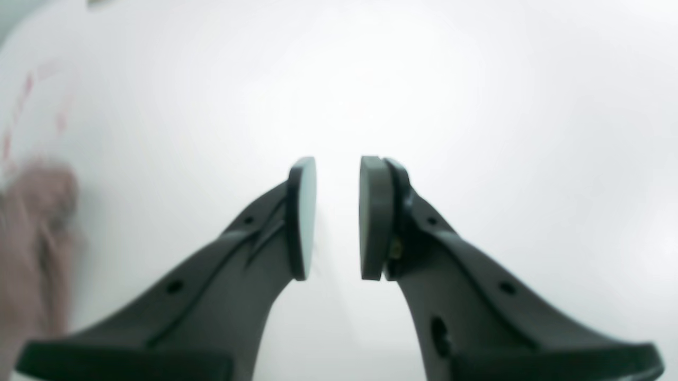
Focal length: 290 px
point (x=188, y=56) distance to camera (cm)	29.3
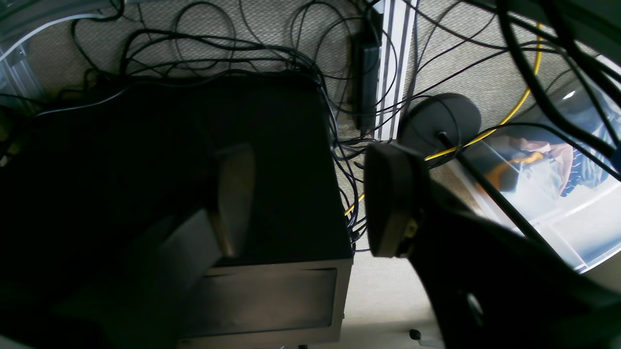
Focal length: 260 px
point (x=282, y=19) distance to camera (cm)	51.1
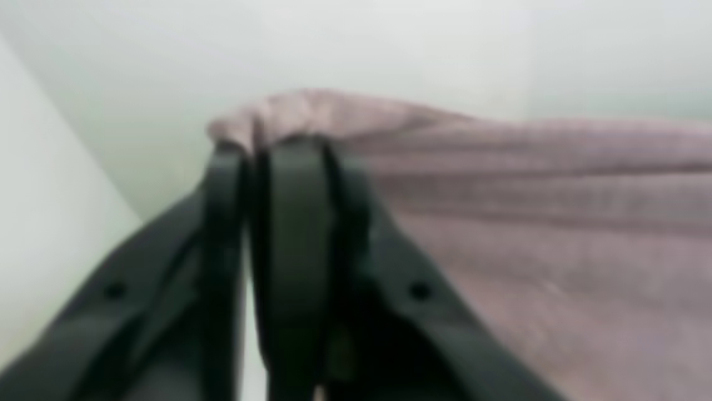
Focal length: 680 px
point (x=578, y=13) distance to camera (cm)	60.4
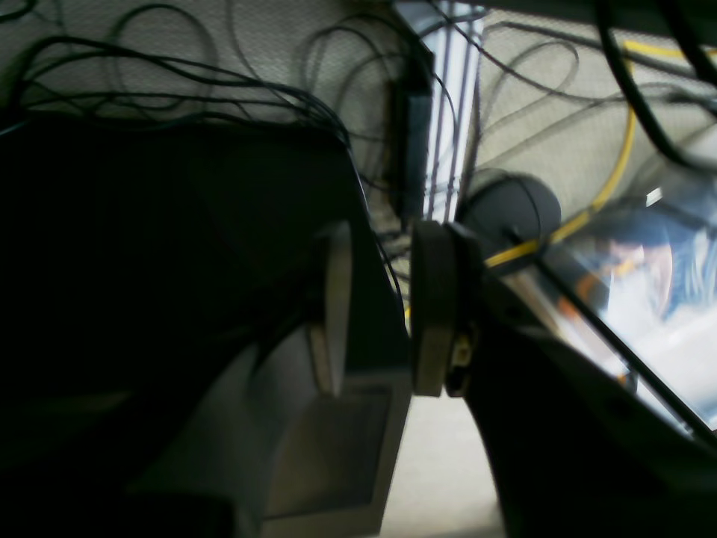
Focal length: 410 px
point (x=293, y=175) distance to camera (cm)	38.8
